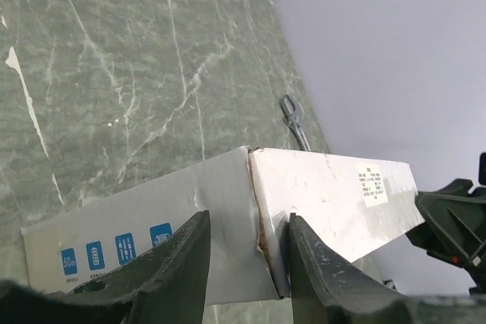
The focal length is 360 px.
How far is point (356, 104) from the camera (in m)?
0.803
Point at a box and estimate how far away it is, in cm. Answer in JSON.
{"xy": [349, 193], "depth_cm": 21.3}
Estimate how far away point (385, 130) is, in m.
0.776
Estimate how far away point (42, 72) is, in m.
0.316
